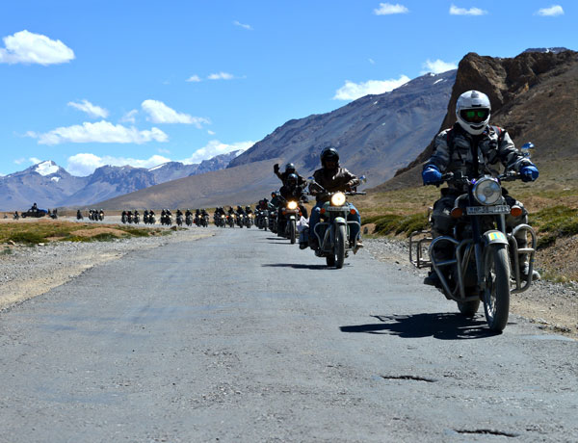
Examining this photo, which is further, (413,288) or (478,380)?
(413,288)

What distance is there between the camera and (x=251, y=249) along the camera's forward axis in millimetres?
22562

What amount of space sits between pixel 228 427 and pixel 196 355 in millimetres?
2160

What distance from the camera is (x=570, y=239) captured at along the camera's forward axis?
55.4ft

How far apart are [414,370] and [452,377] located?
34 cm

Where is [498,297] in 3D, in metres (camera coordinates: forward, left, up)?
(6.91, -1.96, -0.71)

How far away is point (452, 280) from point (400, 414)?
3.79 m

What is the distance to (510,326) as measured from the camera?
25.1 ft

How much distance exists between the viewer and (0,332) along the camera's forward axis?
301 inches

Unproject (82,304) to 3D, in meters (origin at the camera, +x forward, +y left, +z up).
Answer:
(10.03, 2.80, -1.13)

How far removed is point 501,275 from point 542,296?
4.98 m

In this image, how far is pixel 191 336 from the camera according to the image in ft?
23.8

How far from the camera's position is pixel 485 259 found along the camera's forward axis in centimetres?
712

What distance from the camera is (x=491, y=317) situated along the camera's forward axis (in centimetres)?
723

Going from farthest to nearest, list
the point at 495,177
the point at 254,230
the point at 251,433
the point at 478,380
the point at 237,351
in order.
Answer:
the point at 254,230
the point at 495,177
the point at 237,351
the point at 478,380
the point at 251,433

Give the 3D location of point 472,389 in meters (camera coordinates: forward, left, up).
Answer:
(4.95, -1.23, -1.12)

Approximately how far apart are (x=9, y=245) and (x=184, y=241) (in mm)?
6884

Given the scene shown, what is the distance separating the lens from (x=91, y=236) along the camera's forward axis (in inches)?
1407

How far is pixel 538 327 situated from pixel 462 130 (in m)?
2.26

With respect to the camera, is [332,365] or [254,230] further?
[254,230]

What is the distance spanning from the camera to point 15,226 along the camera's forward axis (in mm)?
57438

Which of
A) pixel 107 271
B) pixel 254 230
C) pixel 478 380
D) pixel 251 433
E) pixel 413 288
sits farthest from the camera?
pixel 254 230

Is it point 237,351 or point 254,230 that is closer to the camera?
point 237,351
